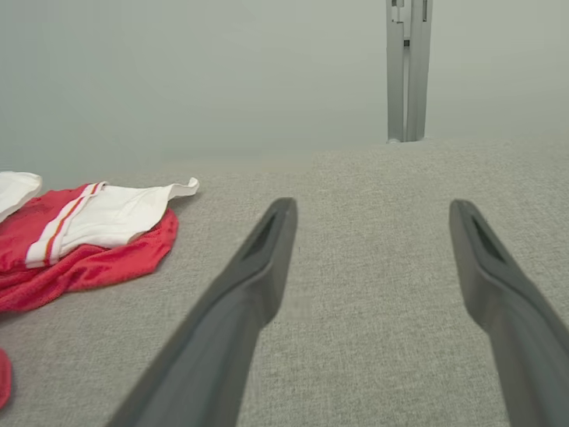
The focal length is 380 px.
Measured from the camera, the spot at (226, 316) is 7 cm away.
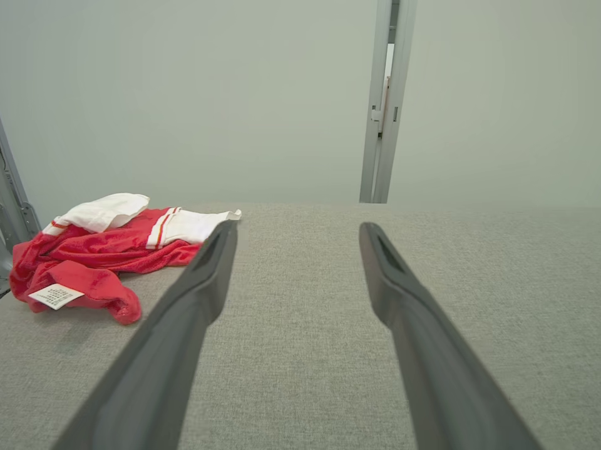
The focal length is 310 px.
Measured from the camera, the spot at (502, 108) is 75 cm away.
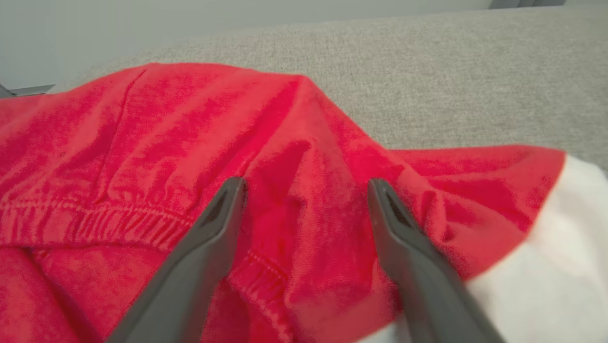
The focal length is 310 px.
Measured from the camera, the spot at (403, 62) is 18 cm away.
